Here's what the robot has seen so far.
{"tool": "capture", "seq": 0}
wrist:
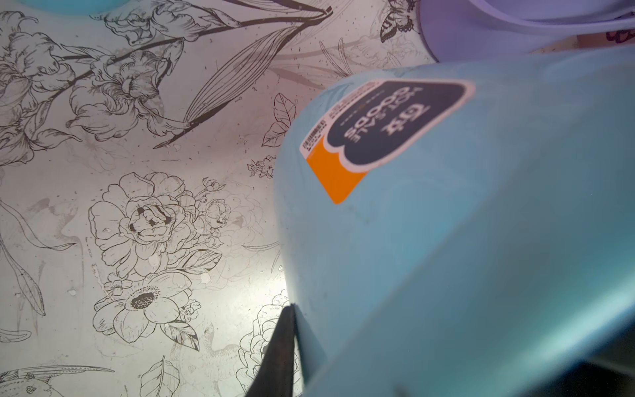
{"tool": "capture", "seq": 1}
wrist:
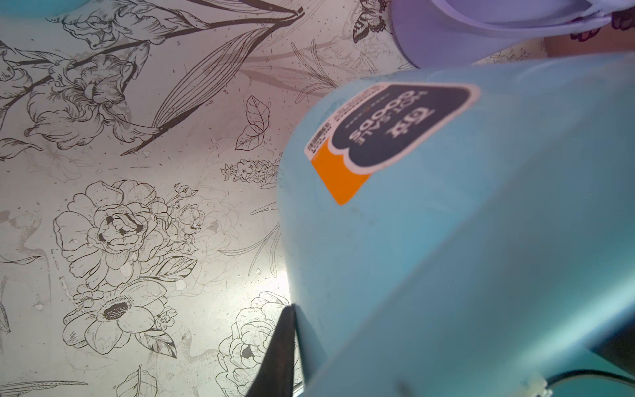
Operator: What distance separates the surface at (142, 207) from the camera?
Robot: 24.5 cm
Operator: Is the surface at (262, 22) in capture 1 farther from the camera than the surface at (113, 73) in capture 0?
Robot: Yes
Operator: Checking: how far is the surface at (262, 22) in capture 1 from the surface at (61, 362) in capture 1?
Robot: 41.6 cm
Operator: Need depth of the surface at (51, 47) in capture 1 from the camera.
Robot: 22.3 cm
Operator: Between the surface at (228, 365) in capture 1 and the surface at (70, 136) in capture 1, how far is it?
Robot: 29.4 cm
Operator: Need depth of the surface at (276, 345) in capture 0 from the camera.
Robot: 7.2 cm
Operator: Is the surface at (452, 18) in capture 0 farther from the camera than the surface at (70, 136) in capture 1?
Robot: Yes
